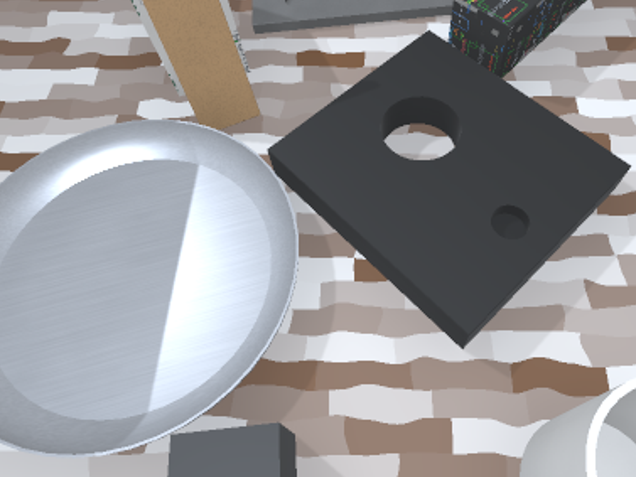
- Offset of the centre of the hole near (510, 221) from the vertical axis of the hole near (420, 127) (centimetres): 8.0
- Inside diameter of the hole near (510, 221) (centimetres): 2.1
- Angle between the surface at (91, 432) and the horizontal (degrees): 32
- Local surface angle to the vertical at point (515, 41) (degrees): 1
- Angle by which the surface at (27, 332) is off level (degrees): 0
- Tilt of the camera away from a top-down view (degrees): 27
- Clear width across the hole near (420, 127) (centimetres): 4.9
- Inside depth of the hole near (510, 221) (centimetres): 1.0
